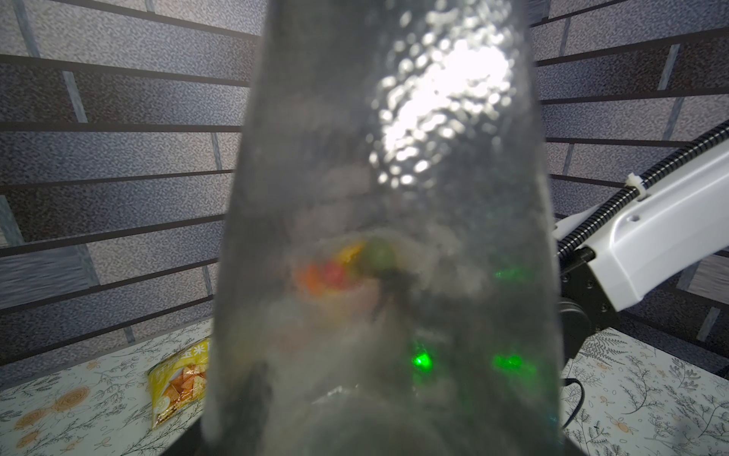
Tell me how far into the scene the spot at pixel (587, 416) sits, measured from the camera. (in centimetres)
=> Approximately 38.5 centimetres.
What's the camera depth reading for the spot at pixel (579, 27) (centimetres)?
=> Around 57.5 centimetres.
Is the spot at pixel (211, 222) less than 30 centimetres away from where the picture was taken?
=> Nope.
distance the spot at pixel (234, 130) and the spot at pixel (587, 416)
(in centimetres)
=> approx 79.5 centimetres
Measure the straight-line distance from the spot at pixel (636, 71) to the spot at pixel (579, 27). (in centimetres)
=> roughly 15.3 centimetres
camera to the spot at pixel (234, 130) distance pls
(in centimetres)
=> Somewhere near 55.6 centimetres.
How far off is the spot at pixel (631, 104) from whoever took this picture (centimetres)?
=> Approximately 53.2 centimetres.
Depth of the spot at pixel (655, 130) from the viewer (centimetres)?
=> Roughly 51.1 centimetres from the viewpoint.
